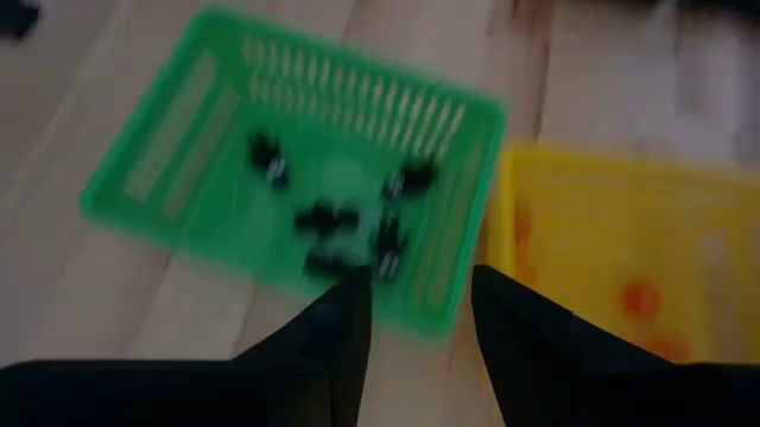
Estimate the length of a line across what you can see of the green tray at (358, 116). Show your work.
Physical size: about 15.0 cm
Edge pixels: (138, 107), (477, 227)
Apparent size = sqrt((477 - 138)^2 + (227 - 107)^2) = 360 px
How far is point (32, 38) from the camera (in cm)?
22.4
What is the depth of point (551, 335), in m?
0.065
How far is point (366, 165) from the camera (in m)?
0.221
